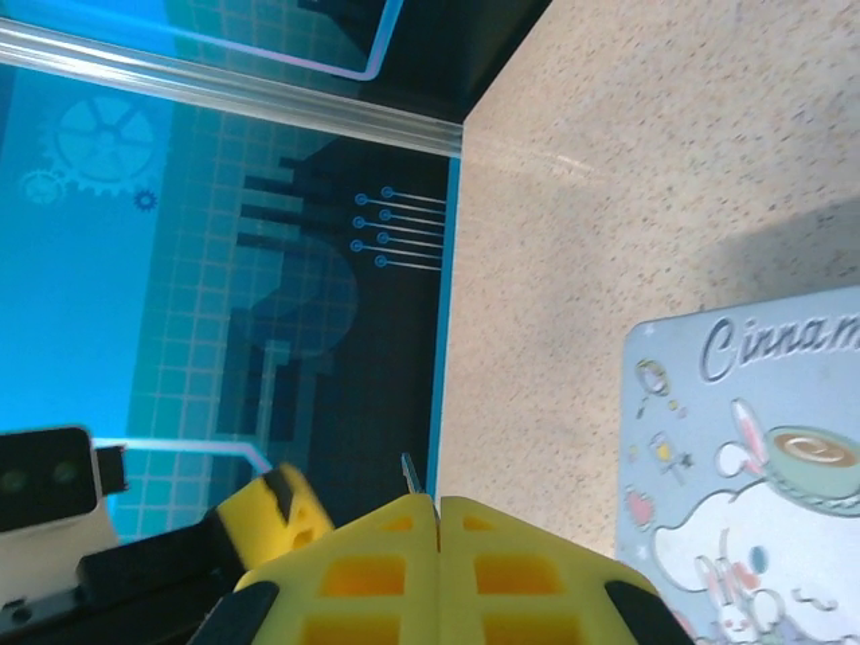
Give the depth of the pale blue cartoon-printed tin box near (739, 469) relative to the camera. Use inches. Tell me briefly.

I'd say 7 inches.

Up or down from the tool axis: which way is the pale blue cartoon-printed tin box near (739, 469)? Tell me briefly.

You'd move down.

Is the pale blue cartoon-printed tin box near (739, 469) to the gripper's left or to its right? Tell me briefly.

Looks like right.

